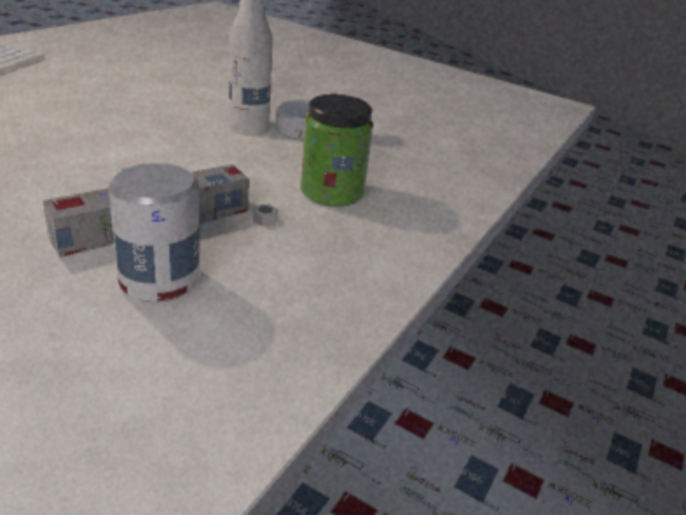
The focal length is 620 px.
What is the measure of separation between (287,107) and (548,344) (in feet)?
3.596

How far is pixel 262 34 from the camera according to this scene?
2.759ft

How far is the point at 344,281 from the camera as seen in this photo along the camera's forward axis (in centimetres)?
64.2

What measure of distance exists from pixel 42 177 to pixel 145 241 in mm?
294

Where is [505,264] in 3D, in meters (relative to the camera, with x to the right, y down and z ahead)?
(0.526, 0.022, 1.994)

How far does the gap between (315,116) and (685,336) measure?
60.00 inches

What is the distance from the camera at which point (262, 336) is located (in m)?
0.566

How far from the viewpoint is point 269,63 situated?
0.872m

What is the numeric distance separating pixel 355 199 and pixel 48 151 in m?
0.400

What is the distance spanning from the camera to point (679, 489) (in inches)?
52.52

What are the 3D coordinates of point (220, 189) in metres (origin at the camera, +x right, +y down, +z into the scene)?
(-0.135, -0.076, 0.699)

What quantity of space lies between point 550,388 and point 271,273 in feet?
3.694

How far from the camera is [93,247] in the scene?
2.125ft

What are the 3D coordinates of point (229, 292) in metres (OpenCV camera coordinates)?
(-0.108, 0.032, 0.613)

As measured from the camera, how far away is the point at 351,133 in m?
0.708

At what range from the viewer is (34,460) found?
44.8 centimetres

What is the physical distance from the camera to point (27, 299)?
22.84 inches
